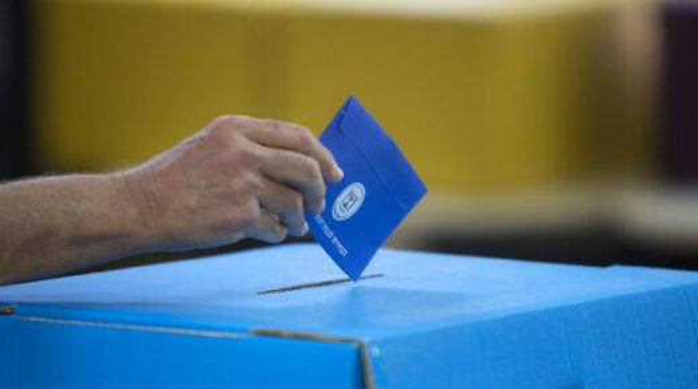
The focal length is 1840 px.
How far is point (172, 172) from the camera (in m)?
1.303
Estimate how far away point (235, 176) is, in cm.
129.8
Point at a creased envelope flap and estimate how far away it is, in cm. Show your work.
Position in the image: (381, 154)
Edges: (344, 105), (416, 201)
Span in the image = sqrt((416 - 344)^2 + (201 - 105)^2) = 120 px
Actual span ≈ 8.7 cm
Distance = focal length * actual span / span in the image = 1840 * 8.7 / 120 = 133.4 cm
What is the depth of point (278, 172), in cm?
129.7
